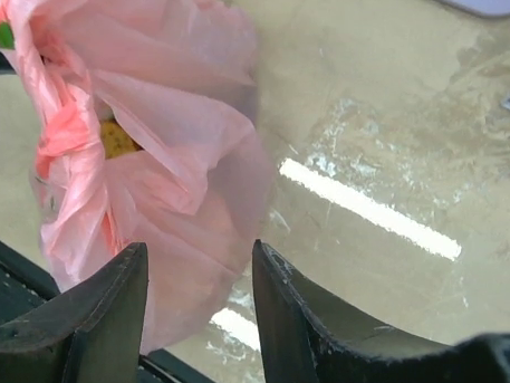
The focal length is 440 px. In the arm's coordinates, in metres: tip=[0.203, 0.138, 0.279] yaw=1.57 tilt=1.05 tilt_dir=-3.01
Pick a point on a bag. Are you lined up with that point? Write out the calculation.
Bag: pixel (160, 118)
Going straight down, the gripper lands at: (264, 255)
Gap right in the picture ≈ -0.042 m
Gap up in the picture ≈ 0.075 m
Picture right, in the arm's axes = (cos(yaw), sin(yaw)) = (cos(1.57), sin(1.57)) = (0.001, 1.000)
Picture up, in the arm's axes = (-sin(yaw), cos(yaw)) = (-1.000, 0.001)
Move = gap right · picture right + gap up · picture up = -0.042 · (0.001, 1.000) + 0.075 · (-1.000, 0.001) = (-0.075, -0.042) m
Goal = tip + move = (0.203, 0.138) + (-0.075, -0.042) = (0.128, 0.096) m
Length of the move = √((-0.075)² + (-0.042)²) = 0.086 m
Lined up (within 0.02 m)? 0.086 ≥ 0.02, so no
